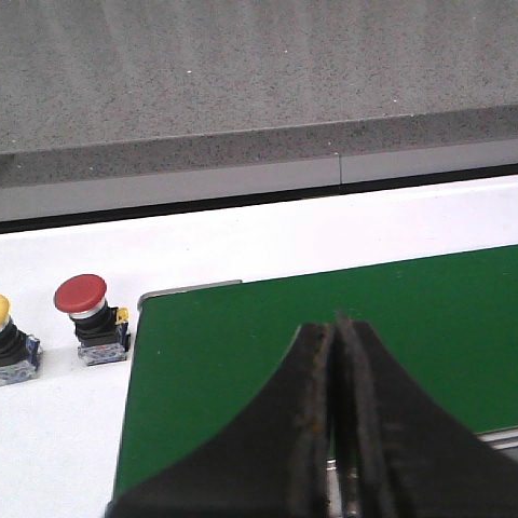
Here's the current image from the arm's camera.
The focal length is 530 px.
Prompt: What's the red button's width? Report lengths in mm.
Response: 37 millimeters

Prompt: How far away does the red button sit from the point where this was shot? Report lengths in mm.
Response: 399 millimeters

